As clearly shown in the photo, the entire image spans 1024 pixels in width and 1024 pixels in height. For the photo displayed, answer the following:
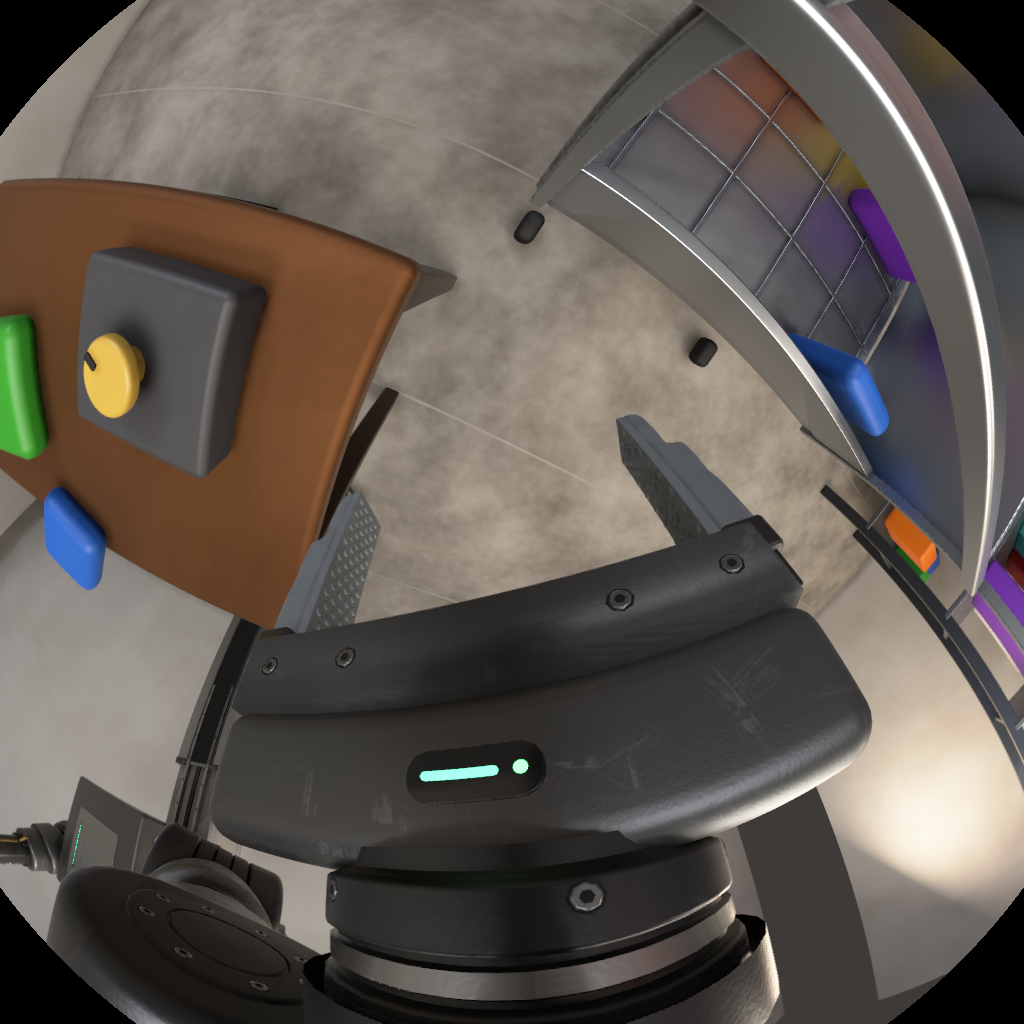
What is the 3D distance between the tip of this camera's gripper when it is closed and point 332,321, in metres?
0.17

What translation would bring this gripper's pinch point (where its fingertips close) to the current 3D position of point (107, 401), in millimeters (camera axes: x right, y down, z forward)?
(-250, -56, -14)

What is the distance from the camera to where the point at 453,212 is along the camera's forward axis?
0.75 metres

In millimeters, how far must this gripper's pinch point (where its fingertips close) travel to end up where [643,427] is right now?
62

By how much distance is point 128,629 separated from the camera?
1.04 m

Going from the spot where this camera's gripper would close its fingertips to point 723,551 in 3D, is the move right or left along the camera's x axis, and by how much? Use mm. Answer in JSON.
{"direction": "right", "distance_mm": 46}

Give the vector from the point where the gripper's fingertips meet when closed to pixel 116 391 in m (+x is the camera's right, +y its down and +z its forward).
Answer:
(-0.236, -0.059, -0.015)

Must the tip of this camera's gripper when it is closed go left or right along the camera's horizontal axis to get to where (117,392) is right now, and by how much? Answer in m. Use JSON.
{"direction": "left", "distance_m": 0.235}

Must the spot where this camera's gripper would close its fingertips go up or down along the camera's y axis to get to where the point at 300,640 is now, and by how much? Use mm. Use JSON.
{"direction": "down", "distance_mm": 42}

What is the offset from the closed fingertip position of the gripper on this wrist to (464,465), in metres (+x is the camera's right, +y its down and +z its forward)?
(-0.138, -0.129, 1.021)

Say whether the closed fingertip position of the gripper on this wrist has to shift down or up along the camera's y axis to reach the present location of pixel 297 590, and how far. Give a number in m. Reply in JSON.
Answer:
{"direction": "down", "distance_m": 0.040}

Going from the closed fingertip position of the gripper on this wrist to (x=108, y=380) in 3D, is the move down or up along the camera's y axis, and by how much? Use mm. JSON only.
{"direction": "up", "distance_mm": 67}

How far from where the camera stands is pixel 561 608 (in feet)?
0.20

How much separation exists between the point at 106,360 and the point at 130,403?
3.4 cm

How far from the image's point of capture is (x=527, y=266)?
0.85 meters

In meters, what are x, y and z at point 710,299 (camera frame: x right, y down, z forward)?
(0.241, -0.258, 0.371)

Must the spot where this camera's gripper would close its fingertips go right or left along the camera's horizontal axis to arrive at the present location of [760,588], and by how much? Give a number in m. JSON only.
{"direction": "right", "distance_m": 0.048}

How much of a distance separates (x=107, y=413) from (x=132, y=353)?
47 mm

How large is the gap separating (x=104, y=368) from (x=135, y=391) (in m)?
0.03

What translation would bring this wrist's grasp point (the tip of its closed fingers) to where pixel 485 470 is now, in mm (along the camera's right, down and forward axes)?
(-74, -115, 1038)
